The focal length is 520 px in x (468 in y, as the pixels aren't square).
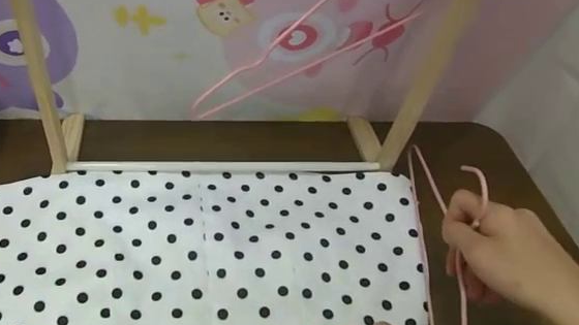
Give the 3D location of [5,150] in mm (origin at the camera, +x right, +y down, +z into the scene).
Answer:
(-377, -14, 651)

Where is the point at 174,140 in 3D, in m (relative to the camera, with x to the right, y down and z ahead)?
(-0.179, -0.037, 0.799)

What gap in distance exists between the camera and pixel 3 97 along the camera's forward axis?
648 mm

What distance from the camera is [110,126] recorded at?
0.738 m

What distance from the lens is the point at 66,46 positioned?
0.590m

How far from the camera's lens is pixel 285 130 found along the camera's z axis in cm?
91.0

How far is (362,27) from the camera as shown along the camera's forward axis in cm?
61.9

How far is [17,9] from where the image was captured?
41.7 centimetres

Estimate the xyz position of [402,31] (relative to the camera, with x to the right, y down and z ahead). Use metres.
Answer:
(0.139, -0.182, 0.657)

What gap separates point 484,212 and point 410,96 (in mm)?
224

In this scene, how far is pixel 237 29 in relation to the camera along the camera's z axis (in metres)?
0.594

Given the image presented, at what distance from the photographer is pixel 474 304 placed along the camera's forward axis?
491 millimetres

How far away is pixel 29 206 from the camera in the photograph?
59.8 centimetres

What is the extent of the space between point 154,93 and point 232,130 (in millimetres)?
182
